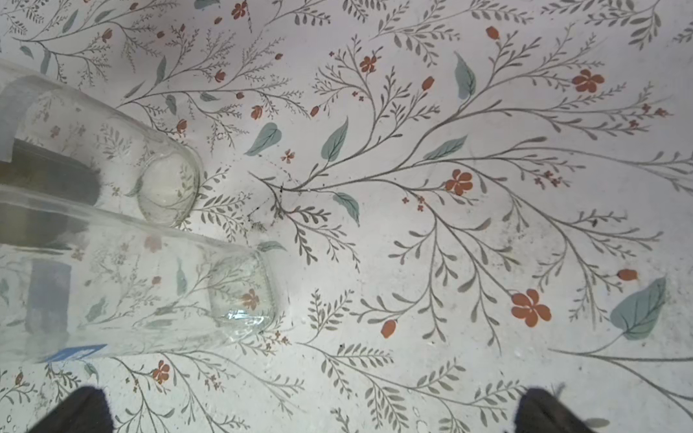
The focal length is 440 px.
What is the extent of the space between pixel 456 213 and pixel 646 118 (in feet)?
0.368

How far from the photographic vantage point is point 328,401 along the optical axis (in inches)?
11.25

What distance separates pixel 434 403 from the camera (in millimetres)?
265

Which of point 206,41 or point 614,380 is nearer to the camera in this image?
point 614,380

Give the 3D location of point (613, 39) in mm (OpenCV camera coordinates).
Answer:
(157, -100, 263)

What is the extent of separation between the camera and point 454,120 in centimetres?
28.7

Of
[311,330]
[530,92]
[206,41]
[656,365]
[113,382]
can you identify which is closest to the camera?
[656,365]

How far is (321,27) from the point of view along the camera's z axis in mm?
338

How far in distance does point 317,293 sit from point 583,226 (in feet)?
0.537

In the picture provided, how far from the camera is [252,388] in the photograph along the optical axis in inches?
12.01

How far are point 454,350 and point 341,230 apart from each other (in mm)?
98

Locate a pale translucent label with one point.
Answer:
(49,294)

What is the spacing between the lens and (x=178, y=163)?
354 millimetres

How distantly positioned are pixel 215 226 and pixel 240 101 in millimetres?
100

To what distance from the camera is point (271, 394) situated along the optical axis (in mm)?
299

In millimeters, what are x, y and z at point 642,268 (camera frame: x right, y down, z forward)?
(151, 23, 241)

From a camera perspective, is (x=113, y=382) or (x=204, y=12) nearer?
(x=113, y=382)

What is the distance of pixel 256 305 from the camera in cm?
29.9
